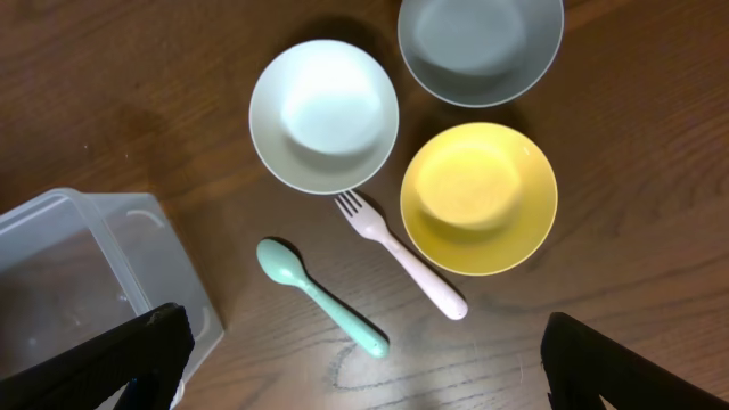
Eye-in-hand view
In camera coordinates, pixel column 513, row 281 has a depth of 13.1 in.
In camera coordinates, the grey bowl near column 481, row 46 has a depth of 12.3 in.
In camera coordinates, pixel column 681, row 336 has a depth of 12.7 in.
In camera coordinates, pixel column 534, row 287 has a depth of 13.1 in.
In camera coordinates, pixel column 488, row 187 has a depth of 12.8 in.
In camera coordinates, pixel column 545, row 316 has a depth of 13.2 in.
